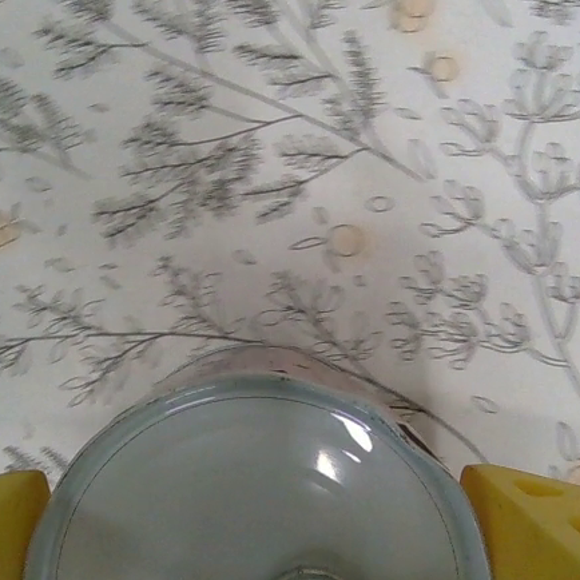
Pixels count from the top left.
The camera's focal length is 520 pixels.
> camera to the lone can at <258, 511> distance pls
0.078 m
